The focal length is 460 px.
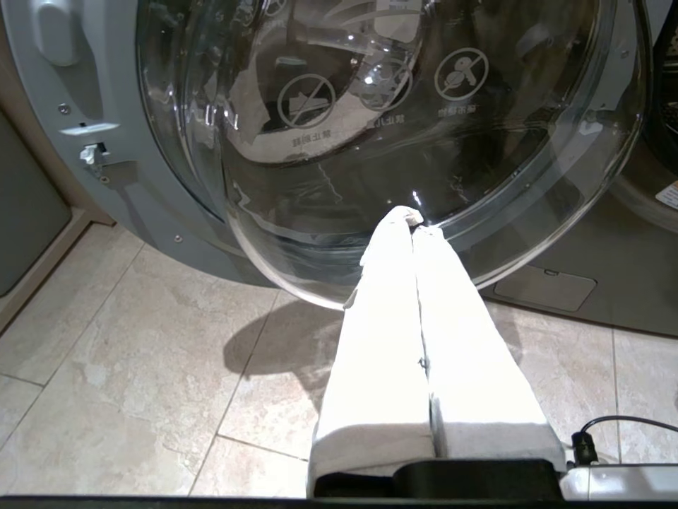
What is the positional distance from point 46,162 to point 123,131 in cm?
74.5

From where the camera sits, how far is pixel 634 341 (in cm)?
88.0

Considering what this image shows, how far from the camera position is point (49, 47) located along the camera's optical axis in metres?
0.297

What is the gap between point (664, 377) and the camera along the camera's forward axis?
0.833 meters

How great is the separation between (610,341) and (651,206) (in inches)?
14.21

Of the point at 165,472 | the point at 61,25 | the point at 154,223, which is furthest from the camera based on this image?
the point at 165,472

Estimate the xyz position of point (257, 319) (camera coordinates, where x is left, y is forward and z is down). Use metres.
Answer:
(0.168, 0.963, 0.136)

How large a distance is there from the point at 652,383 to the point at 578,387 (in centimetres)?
14.6

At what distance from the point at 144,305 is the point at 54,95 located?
740 mm

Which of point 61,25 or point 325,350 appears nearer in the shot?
point 61,25

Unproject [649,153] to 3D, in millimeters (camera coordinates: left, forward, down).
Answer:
(-426, 602, -139)

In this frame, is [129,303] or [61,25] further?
[129,303]

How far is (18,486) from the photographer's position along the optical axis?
2.608 feet

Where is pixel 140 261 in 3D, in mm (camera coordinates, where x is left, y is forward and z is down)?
(449, 1072, 16)

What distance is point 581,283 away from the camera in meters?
0.807

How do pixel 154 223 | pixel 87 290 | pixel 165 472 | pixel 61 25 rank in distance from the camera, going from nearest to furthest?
pixel 61 25, pixel 154 223, pixel 165 472, pixel 87 290

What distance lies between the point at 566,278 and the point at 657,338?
0.889 ft

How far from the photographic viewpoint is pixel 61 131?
1.131 feet

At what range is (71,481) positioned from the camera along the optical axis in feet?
2.612

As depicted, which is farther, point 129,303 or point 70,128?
point 129,303

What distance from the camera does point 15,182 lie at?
90.7 cm

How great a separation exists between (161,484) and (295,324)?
36.3 centimetres

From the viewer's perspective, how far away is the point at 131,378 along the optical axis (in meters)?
0.902
